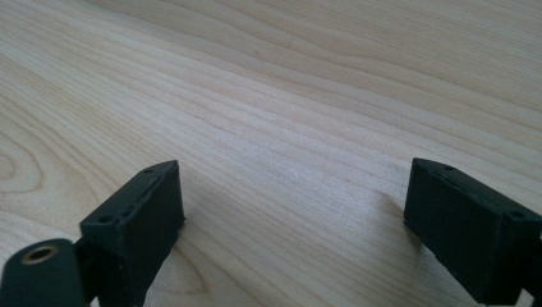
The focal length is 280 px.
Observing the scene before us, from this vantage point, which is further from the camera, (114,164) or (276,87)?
(276,87)

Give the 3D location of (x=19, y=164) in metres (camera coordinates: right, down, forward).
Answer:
(-0.101, 0.004, 0.111)

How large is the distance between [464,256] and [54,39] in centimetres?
20.0

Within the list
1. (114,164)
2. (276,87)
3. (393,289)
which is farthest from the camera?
(276,87)

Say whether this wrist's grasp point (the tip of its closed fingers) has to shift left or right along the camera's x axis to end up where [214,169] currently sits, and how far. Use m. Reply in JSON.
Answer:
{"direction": "left", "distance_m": 0.031}

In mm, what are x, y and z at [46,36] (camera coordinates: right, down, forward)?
(-120, -62, 148)

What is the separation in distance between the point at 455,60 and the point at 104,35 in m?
0.185

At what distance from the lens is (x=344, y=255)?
95mm

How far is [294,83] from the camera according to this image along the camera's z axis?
13.2 centimetres

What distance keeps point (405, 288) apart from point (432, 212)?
0.030 m

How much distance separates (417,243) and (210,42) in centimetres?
13.2

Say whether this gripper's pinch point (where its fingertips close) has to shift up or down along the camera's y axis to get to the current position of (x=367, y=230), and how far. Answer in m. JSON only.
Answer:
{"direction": "down", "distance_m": 0.021}

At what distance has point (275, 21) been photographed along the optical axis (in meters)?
0.155

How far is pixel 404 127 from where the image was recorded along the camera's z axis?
0.396ft

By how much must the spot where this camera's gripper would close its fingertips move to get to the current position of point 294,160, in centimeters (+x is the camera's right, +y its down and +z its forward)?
(0.1, -0.4, 0.0)

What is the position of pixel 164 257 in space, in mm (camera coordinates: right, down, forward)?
(-28, 28, 73)

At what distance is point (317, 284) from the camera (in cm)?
9.1

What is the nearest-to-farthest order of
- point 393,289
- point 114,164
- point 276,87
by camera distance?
point 393,289, point 114,164, point 276,87

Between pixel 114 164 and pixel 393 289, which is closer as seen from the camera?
pixel 393 289

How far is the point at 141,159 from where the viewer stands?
11.2 centimetres

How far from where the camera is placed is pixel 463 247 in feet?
0.221

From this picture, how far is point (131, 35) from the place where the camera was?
0.488 ft

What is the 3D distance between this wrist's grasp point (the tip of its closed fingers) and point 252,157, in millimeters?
17

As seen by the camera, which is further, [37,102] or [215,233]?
[37,102]

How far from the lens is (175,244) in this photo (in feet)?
0.321

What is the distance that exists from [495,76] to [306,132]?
10.0 cm

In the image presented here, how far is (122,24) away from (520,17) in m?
0.223
